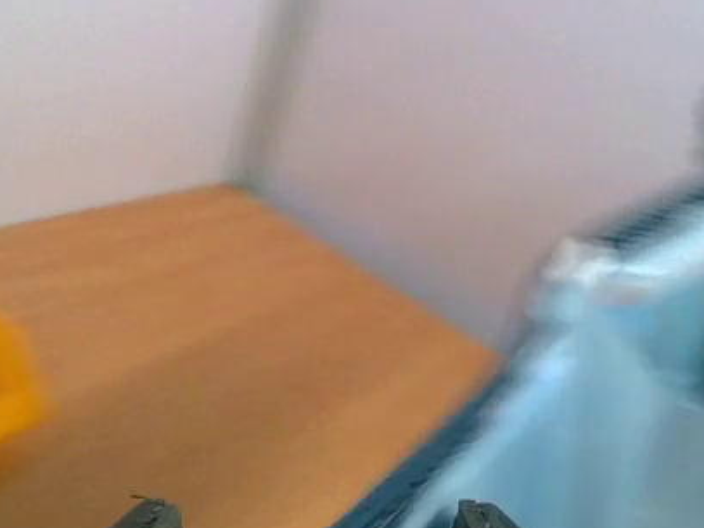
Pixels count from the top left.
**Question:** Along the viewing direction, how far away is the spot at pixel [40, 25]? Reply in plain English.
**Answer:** Its depth is about 648 mm.

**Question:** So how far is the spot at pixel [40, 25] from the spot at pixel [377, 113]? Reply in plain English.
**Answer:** Straight line: 411 mm.

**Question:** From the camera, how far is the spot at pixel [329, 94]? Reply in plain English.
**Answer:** It's about 913 mm away.

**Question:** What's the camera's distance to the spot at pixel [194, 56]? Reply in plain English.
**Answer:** Estimated at 845 mm.

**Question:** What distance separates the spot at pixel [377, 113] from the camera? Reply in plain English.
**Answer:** That's 884 mm.

